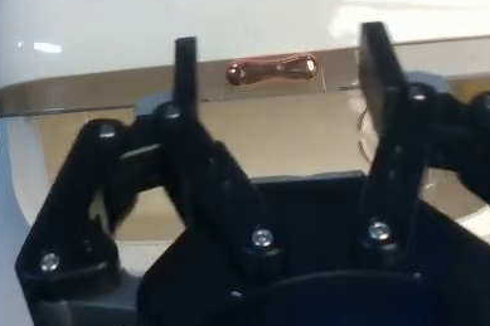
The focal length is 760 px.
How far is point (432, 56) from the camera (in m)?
0.366
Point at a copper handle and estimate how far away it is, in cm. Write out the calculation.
Position in the image: (272, 69)
Endpoints: (225, 73), (318, 65)
Span in the image = sqrt((318 - 225)**2 + (73 - 65)**2) = 93 px
Physical span ~ 4.5 cm
Depth = focal length * physical span / span in the image = 760 * 4.5 / 93 = 36.8 cm
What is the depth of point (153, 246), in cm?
51.1
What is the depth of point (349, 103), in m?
0.596
